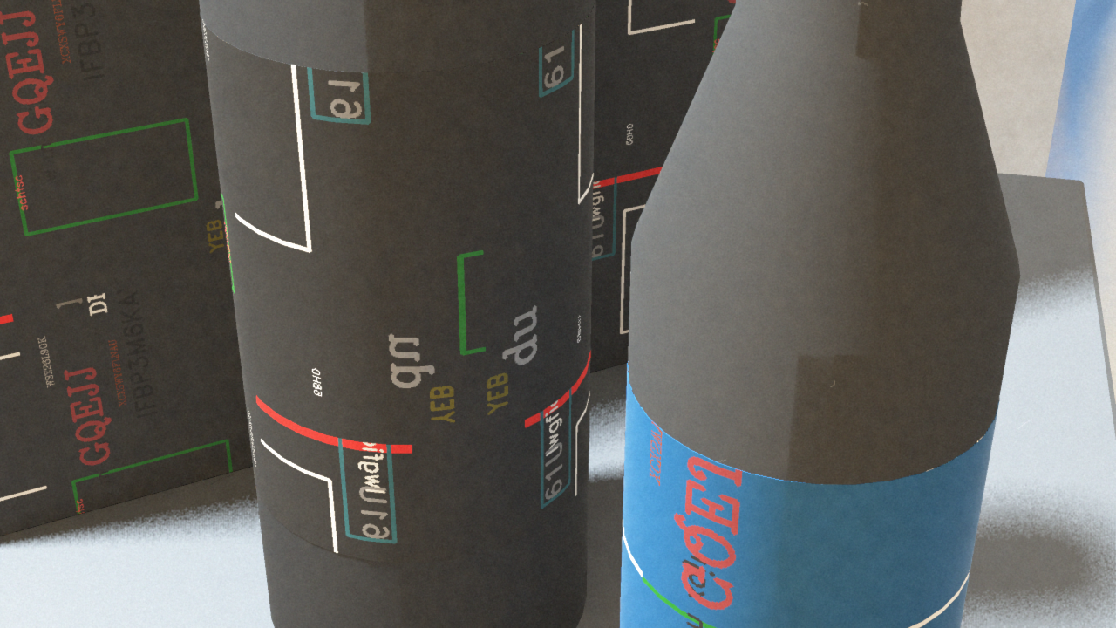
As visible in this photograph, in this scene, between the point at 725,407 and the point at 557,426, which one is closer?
the point at 725,407

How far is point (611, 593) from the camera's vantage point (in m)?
0.396

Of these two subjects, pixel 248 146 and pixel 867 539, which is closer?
pixel 867 539

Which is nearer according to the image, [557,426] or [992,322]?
[992,322]

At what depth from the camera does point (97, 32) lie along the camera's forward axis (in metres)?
0.363

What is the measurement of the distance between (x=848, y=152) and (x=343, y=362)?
0.128 m

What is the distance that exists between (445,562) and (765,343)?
0.433 feet

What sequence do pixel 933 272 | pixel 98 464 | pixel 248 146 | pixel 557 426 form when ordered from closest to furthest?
pixel 933 272 → pixel 248 146 → pixel 557 426 → pixel 98 464

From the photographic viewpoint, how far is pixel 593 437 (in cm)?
45.0

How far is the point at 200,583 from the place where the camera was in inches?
15.70

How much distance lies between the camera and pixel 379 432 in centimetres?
32.7

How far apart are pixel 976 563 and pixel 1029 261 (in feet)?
0.521

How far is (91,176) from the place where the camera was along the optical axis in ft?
1.241

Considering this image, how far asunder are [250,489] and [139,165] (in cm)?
9.5

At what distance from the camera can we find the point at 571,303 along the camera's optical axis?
0.335m

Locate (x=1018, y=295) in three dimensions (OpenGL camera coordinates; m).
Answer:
(0.144, 0.006, -0.516)

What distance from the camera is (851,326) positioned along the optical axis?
0.231m

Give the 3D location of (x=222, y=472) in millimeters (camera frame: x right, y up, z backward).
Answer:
(-88, -42, -434)

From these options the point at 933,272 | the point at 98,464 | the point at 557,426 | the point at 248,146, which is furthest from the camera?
the point at 98,464

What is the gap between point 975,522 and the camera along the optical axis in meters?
0.268

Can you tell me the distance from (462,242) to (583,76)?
0.040m

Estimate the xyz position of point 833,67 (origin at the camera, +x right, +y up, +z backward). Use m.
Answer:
(0.038, 0.034, -0.224)
